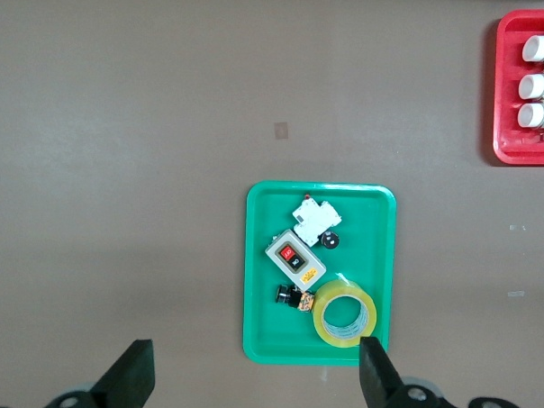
Question: Locate any tape with one point.
Answer: [325, 321]

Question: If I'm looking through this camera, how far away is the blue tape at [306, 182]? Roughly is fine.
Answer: I don't see a blue tape.

